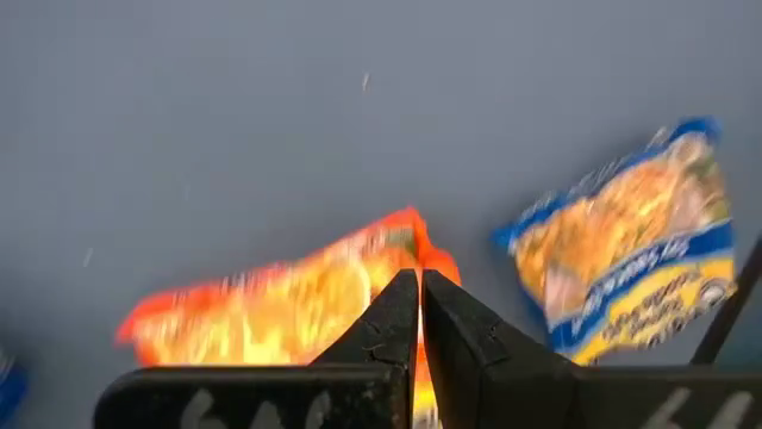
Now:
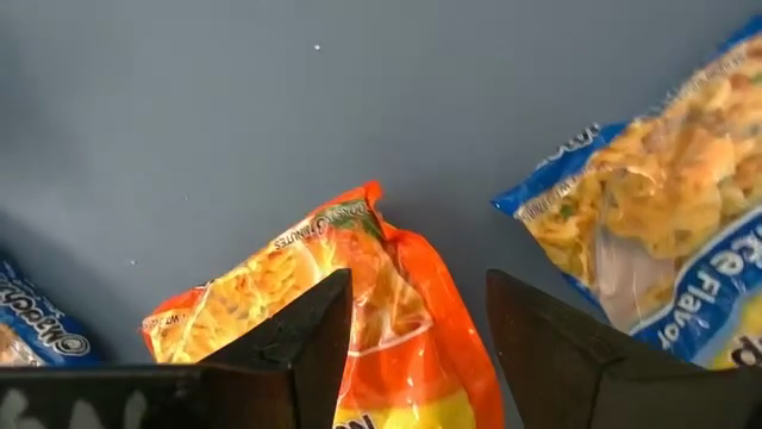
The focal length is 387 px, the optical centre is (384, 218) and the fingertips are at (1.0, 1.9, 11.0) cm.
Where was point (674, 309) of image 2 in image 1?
[583, 309]
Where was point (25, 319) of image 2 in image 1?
out of view
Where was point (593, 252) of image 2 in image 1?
[546, 276]
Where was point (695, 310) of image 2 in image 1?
[591, 310]
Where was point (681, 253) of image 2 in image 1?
[590, 278]
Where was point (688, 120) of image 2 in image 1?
[607, 205]
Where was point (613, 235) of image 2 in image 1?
[560, 266]
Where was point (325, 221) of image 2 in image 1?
[379, 238]
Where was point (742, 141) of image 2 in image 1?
[629, 220]
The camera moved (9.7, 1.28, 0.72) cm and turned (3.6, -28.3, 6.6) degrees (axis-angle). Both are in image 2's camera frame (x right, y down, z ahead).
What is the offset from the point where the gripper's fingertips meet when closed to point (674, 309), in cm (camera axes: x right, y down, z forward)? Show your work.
Match in image 1: (583, 309)
Lens distortion: small
Without the rotation = (583, 309) rotated by (-3.6, 28.3, -6.6) degrees = (979, 344)
Disparity in x = 979 - 674 = 305 px
Pixels from centre = 979 - 384 = 595 px
Depth = (focal length * move right - pixels from centre * move ahead) / disparity = (387 * 9.7 - 595 * 0.72) / 305 = (3753.9 - 428.4) / 305 = 3325.5 / 305 = 10.9 cm
Right of the camera = (x - centre x) * depth / focal length = (674 - 384) * 10.9 / 387 = 8.2 cm
Down from the camera = (y - centre y) * depth / focal length = (309 - 218) * 10.9 / 387 = 2.6 cm
Offset = (right, down, depth) - fingertips = (8.2, 2.6, 10.9) - (1.0, 1.9, 11.0) = (7.2, 0.7, -0.1) cm
Would the fingertips close on that exact spot? no
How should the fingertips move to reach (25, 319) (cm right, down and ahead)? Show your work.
Match in image 1: out of view, so can't triangulate
Estimated depth ≈ 19.0 cm
Right of the camera ≈ -17.8 cm
Down from the camera ≈ 5.1 cm
Offset = (right, down, depth) - fingertips = (-17.8, 5.1, 19.0) - (1.0, 1.9, 11.0) = (-18.8, 3.2, 8.0) cm
Would the fingertips close on that exact spot? no
